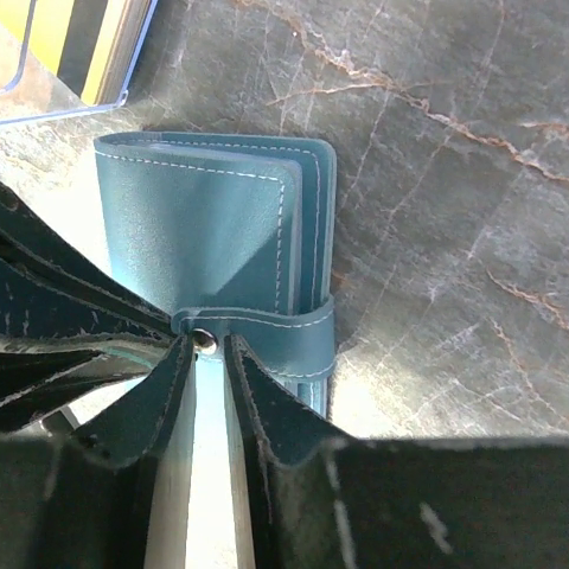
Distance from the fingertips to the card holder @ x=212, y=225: four centimetres.
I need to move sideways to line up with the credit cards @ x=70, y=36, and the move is four centimetres to the left.
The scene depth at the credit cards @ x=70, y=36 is sixteen centimetres.
